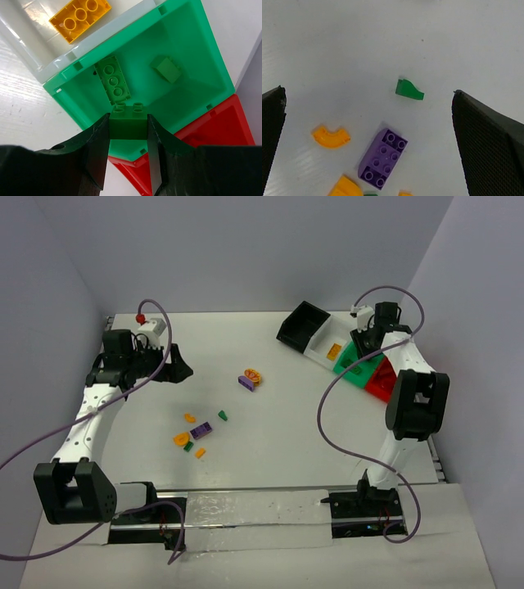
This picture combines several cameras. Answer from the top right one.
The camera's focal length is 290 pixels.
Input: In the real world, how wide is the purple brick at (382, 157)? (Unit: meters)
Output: 0.037 meters
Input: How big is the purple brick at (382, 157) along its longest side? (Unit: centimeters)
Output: 6.2 centimeters
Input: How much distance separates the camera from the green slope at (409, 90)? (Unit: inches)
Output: 14.1 inches
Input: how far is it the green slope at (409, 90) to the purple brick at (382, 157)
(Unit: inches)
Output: 3.3 inches
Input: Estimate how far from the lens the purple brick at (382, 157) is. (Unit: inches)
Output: 13.1 inches
